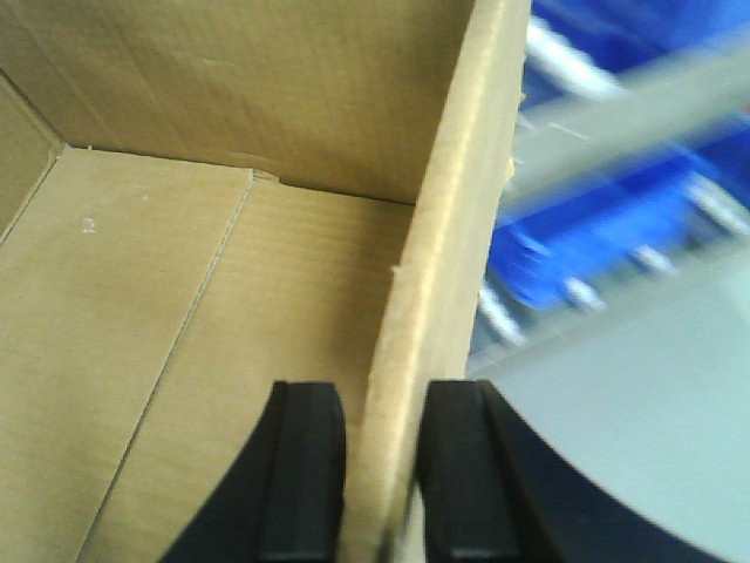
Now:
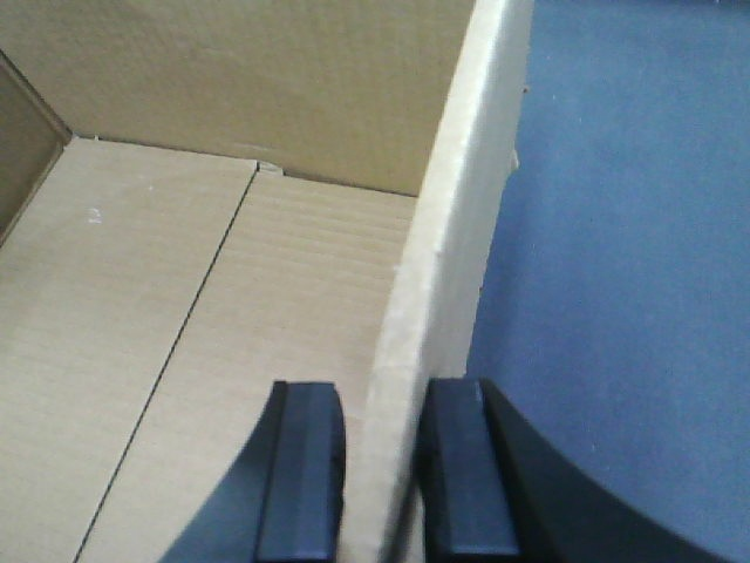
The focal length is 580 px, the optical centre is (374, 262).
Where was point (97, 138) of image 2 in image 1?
[91, 148]
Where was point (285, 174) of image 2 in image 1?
[281, 182]
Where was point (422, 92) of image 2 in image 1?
[419, 103]
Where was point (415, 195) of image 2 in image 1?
[411, 201]
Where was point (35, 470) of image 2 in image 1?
[32, 483]
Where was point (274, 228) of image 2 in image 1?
[270, 236]
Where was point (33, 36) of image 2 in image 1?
[24, 44]
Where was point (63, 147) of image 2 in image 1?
[56, 157]
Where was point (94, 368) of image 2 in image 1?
[90, 380]
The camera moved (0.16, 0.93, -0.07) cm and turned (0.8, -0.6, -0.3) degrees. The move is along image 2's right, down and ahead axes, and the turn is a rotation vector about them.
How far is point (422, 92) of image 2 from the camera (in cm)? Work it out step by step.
Same point in image 1: (419, 103)
Lens distortion: small
With the camera's turn undone = (419, 103) rotated by (-0.8, 0.6, 0.3) degrees = (426, 112)
Disparity in y = 112 - 92 = 20 px
Pixels from centre = 112 - 262 = -150 px
Depth = (focal length · move down - pixels from centre · move ahead) / disparity = (580 · 0.93 - (-150) · (-0.07)) / 20 = (539.4 - 10.5) / 20 = 528.9 / 20 = 26.4 cm
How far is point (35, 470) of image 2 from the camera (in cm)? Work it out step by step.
Same point in image 1: (32, 483)
Lens distortion: small
With the camera's turn undone = (32, 483) rotated by (-0.8, 0.6, 0.3) degrees = (37, 489)
Disparity in y = 489 - 470 = 19 px
Pixels from centre = 489 - 262 = 227 px
Depth = (focal length · move down - pixels from centre · move ahead) / disparity = (580 · 0.93 - 227 · (-0.07)) / 19 = (539.4 - (-15.89)) / 19 = 555.29 / 19 = 29.2 cm
